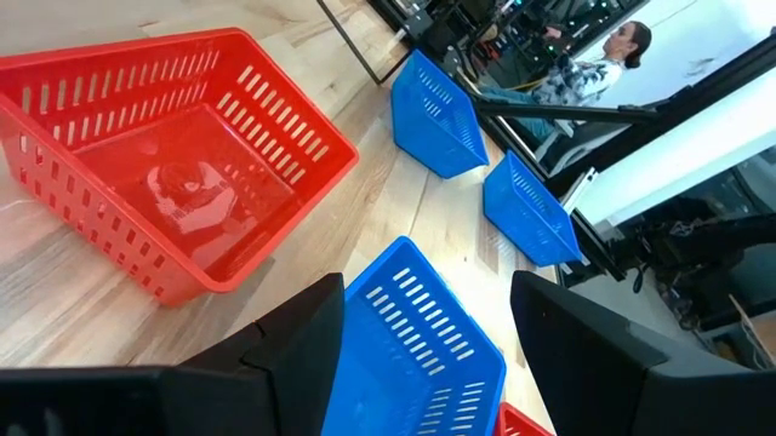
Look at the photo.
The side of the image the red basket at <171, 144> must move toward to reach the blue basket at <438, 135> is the right.
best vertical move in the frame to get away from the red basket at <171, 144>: down
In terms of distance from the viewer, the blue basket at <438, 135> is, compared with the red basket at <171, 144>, farther.
